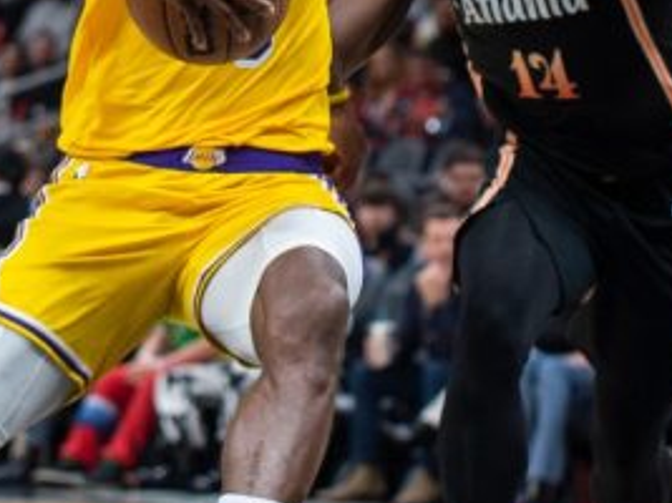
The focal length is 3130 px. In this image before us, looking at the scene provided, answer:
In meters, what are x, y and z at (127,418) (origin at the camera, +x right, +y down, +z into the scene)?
(-1.02, 0.82, 15.27)

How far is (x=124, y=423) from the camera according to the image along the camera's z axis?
15.3 meters

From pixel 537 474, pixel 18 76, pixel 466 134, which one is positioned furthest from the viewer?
pixel 18 76

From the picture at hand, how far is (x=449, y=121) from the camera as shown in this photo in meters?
16.3

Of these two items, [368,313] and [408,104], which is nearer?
[368,313]

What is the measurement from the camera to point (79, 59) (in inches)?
237

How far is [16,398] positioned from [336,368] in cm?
60

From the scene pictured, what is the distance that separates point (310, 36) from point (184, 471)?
30.0 ft

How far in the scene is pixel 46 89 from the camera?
20221mm

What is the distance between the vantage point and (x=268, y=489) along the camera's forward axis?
214 inches

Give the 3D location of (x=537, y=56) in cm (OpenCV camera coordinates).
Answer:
(41, -40, 642)

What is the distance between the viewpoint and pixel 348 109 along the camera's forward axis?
657 centimetres

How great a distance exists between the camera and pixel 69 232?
581cm

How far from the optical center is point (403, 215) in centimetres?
1528

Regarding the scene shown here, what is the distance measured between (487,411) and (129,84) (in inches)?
39.2

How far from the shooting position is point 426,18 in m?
18.1

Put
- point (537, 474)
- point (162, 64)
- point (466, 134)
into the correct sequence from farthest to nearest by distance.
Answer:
point (466, 134)
point (537, 474)
point (162, 64)

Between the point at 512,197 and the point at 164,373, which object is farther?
the point at 164,373

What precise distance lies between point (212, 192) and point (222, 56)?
0.92 feet

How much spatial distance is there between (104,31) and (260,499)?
104 centimetres

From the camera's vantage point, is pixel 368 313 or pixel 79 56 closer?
pixel 79 56

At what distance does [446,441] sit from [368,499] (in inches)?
315

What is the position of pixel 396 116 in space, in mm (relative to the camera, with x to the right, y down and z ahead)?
(326, -726, 16867)
